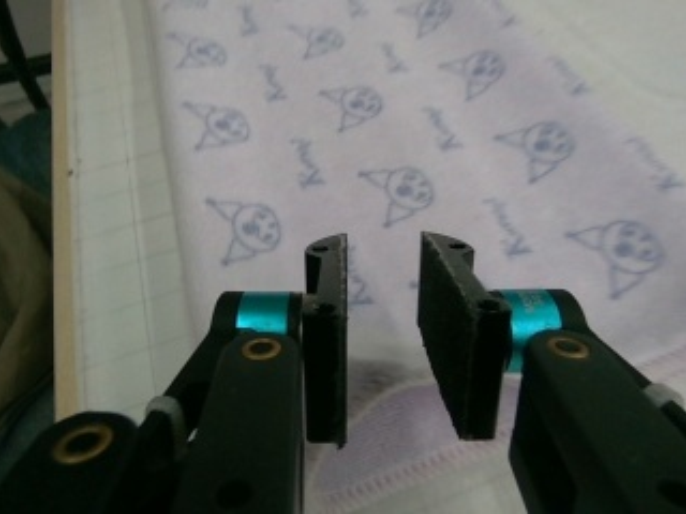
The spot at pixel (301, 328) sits 8.2 centimetres from the camera.
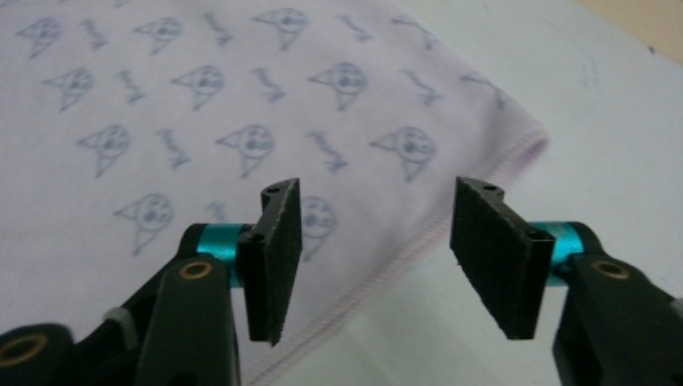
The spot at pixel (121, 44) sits 22.1 centimetres from the camera.
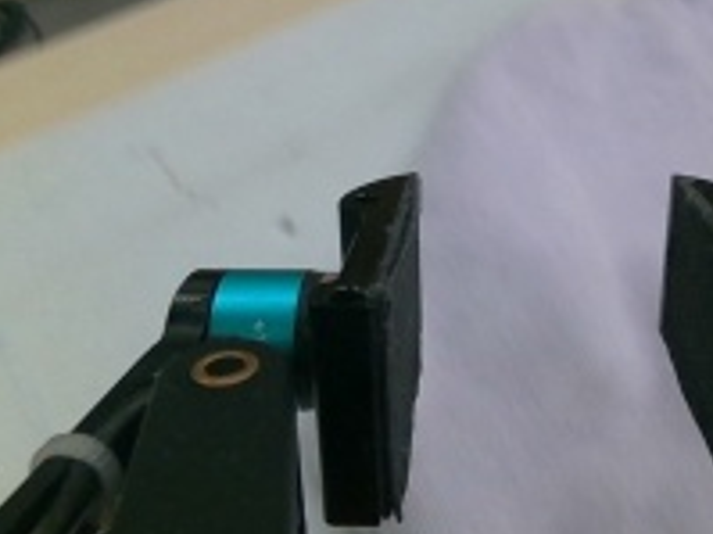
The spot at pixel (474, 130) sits 28.2 centimetres from the camera.
